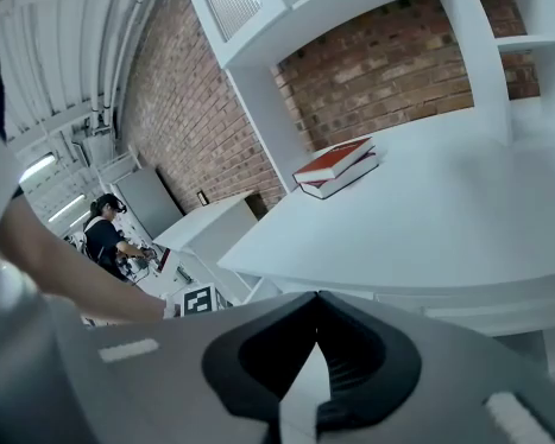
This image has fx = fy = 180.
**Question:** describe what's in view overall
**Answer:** A tilted wide-angle view of a white desk with shelving, set against a brick wall, with a couple of books on the desktop. On the left, an arm reaches in near a black and white marker, and a person in dark clothes with headgear is working further back. The ceiling is white with pipes and strip lights.

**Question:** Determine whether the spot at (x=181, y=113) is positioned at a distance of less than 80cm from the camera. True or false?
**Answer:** false

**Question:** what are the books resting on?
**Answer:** The white desktop

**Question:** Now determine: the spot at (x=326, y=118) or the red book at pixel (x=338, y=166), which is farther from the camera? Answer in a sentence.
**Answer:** The spot at (x=326, y=118) is further away.

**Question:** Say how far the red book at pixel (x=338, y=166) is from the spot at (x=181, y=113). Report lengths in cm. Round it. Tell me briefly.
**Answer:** ~143cm

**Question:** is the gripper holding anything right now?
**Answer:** No, nothing visible in its jaws

